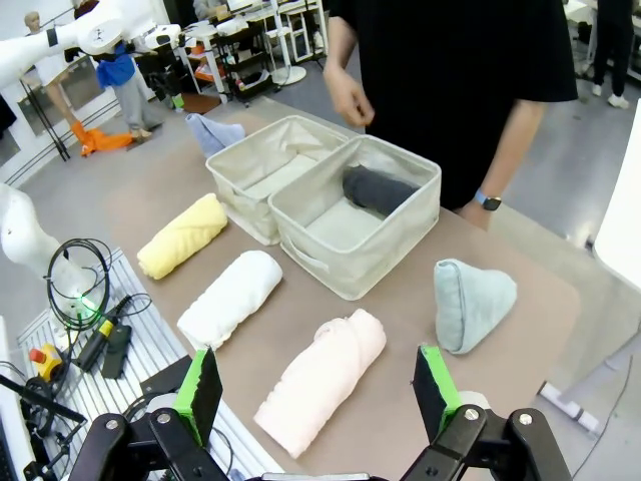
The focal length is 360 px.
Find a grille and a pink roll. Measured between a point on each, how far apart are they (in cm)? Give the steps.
Grille: at (146, 347), depth ≈ 82.6 cm
Pink roll: at (323, 378), depth ≈ 49.9 cm
Gap in the image plane ≈ 44.7 cm
Depth gap = 82.6 − 49.9 = 32.7 cm
Distance = √(gap in the image plane² + depth gap²) = √(44.7² + 32.7²) = 55.4 cm
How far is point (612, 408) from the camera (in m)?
1.130
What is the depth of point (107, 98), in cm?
352.9
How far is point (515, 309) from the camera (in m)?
0.595
